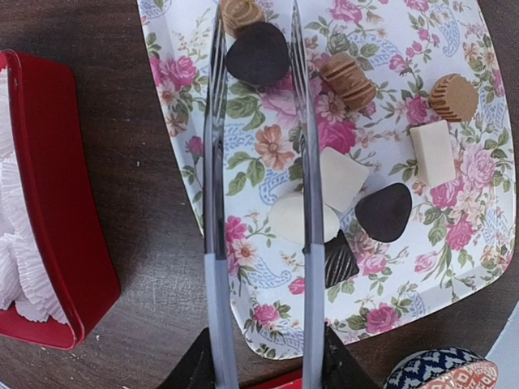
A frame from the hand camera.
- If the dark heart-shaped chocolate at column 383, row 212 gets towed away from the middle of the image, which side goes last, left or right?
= left
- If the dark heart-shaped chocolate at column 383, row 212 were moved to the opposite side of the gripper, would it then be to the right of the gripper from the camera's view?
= no
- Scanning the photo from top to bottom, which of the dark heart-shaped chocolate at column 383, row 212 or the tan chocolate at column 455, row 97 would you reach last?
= the dark heart-shaped chocolate
